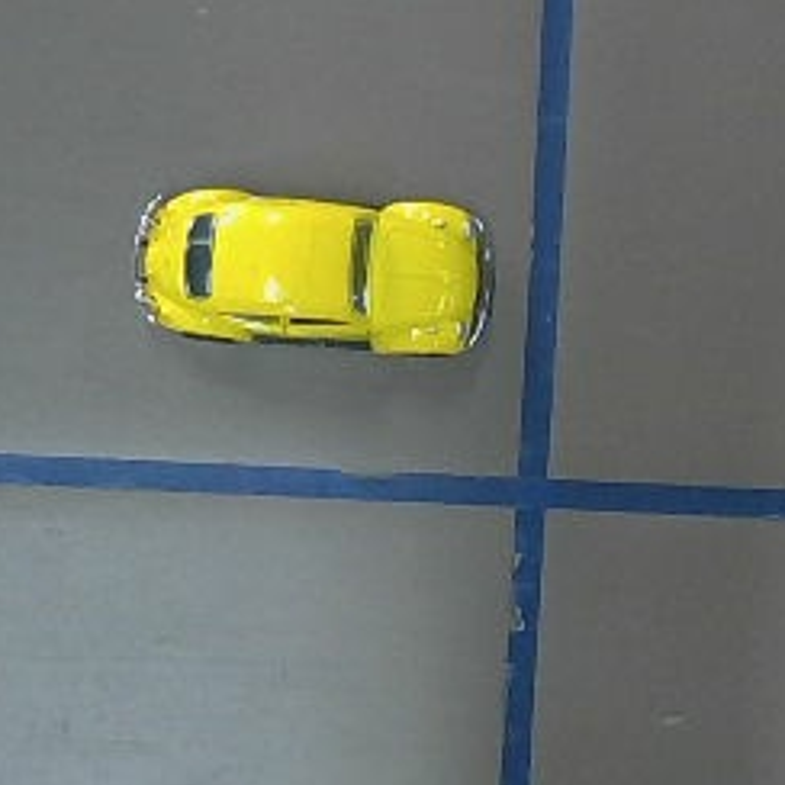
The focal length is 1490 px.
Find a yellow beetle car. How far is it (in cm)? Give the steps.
Pixel: (236, 265)
Opposite edges: (135, 260), (491, 283)
Span in pixels = √((491 − 135)² + (283 − 260)²) = 357 px
Physical span ≈ 11.4 cm
Depth = focal length × physical span ÷ span in pixels = 1490 × 11.4 ÷ 357 = 47.6 cm
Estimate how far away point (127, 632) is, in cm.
49.9
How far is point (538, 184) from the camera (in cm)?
48.7
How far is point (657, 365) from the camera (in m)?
0.491
